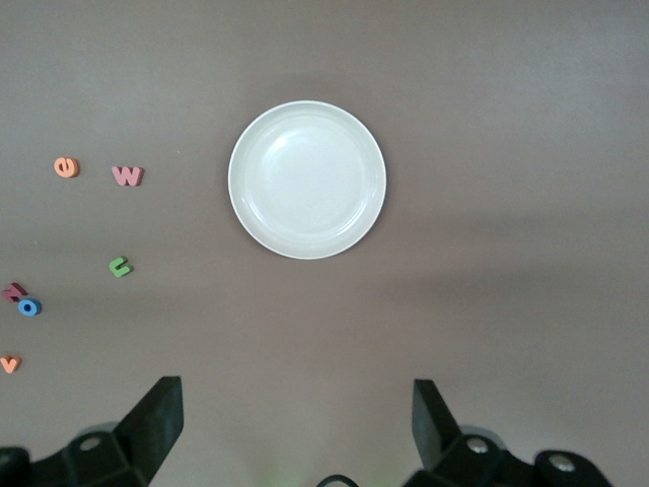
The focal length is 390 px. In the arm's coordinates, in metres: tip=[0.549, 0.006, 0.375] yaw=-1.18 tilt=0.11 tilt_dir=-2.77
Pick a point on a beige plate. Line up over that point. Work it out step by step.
Beige plate: at (307, 179)
Going straight down, the gripper lands at: (316, 226)
Error right in the image ≈ -0.010 m
Error up in the image ≈ 0.063 m
Image right, in the arm's axes = (cos(yaw), sin(yaw)) = (cos(-1.18), sin(-1.18)) = (0.381, -0.925)
Image up, in the arm's axes = (-sin(yaw), cos(yaw)) = (0.925, 0.381)
Move = error right × image right + error up × image up = -0.010 × (0.381, -0.925) + 0.063 × (0.925, 0.381) = (0.054, 0.033) m
Target = tip + move = (0.549, 0.006) + (0.054, 0.033) = (0.603, 0.039) m
Distance to move = √(0.054² + 0.033²) = 0.063 m
Already lined up (within 0.02 m)? 0.063 ≥ 0.02, so no
